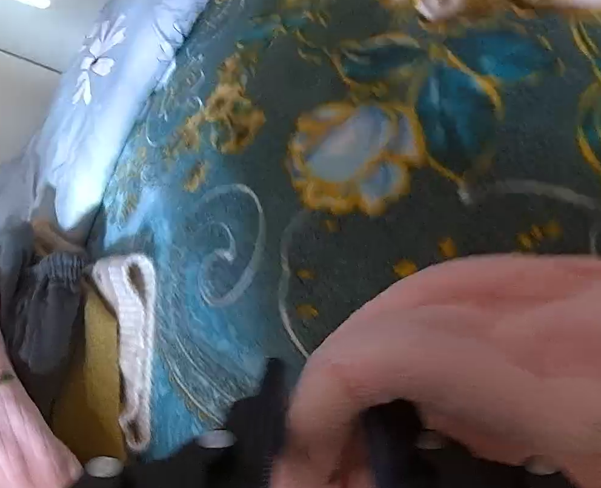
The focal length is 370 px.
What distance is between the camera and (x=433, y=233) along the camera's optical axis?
149mm

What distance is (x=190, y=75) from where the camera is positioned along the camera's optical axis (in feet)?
1.14

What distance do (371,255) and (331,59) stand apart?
132mm

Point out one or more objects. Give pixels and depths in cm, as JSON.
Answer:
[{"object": "blue bedding", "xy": [142, 26], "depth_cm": 37.1}, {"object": "teal blanket", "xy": [433, 117], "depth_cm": 16.0}]

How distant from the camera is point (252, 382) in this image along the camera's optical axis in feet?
0.66

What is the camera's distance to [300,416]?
9.4cm

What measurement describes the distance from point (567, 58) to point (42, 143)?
0.87m

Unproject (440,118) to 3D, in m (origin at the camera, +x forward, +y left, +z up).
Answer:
(0.157, -0.064, 0.059)

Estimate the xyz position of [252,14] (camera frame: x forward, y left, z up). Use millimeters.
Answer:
(298, 46, 215)

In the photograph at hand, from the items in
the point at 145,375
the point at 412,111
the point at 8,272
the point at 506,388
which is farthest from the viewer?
the point at 8,272

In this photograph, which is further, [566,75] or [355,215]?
[355,215]

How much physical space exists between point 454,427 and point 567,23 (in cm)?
18.0

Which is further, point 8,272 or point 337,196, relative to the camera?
point 8,272

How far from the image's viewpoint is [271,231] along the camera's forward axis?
0.21 meters

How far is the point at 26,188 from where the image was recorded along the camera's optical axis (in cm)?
63.3

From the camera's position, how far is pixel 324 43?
22.3 centimetres

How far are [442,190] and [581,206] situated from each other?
0.198 ft

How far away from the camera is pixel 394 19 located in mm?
188
